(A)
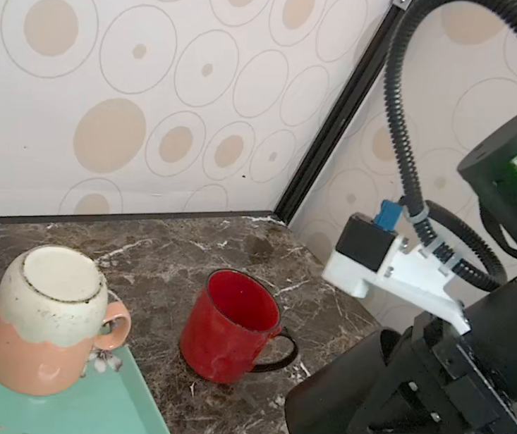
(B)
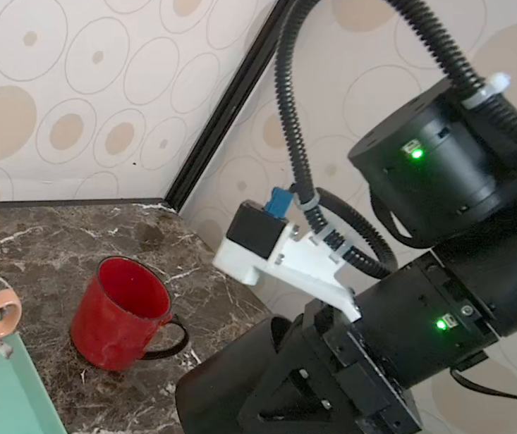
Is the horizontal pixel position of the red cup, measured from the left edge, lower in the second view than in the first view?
Yes
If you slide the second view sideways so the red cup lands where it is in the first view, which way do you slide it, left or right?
Right
